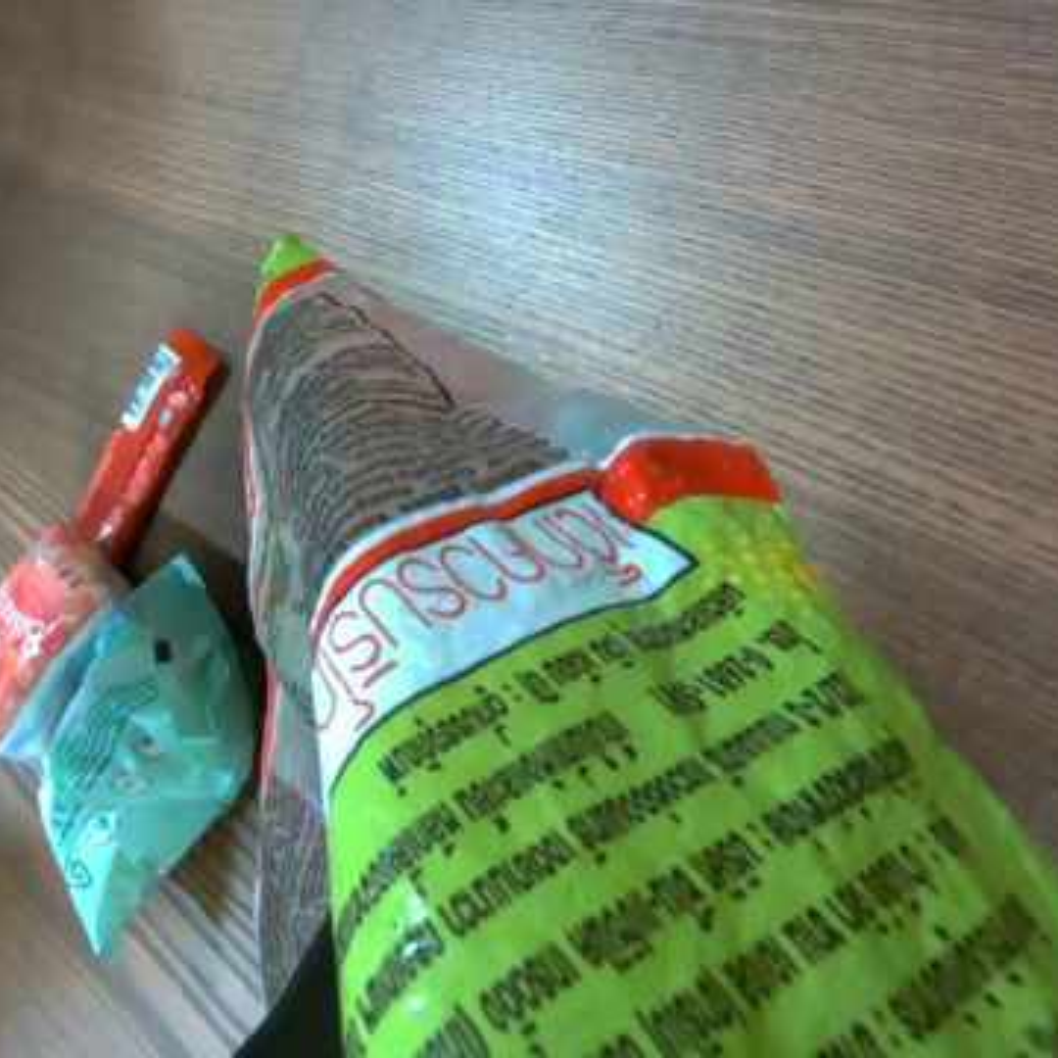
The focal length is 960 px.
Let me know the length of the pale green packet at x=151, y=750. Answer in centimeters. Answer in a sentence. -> The actual length of the pale green packet at x=151, y=750 is close to 12 centimeters.
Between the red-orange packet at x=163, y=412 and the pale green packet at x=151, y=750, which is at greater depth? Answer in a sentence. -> Between the red-orange packet at x=163, y=412 and the pale green packet at x=151, y=750, the greater distance from the camera belongs to the red-orange packet.
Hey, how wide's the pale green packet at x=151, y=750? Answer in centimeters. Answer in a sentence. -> The estimated width of the pale green packet at x=151, y=750 is 6 centimeters.
